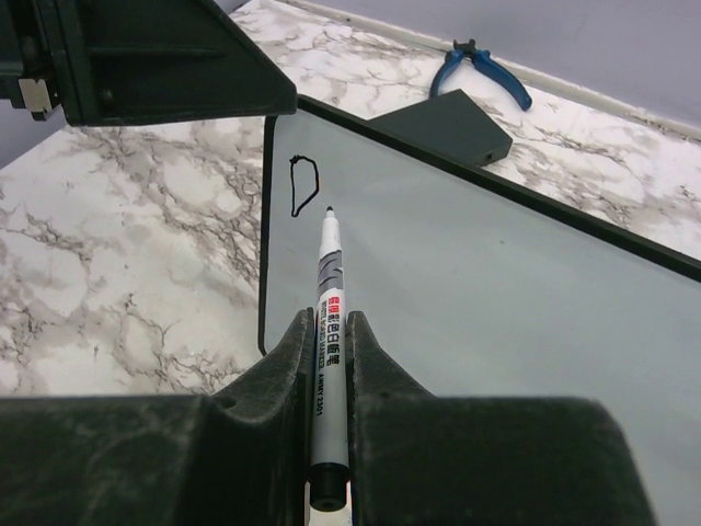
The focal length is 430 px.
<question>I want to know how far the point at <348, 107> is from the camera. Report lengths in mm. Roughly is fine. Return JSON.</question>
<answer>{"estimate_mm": 521}</answer>
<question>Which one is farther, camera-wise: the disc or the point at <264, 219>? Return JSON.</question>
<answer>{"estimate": null}</answer>
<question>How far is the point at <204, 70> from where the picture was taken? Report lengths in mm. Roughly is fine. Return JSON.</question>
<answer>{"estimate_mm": 162}</answer>
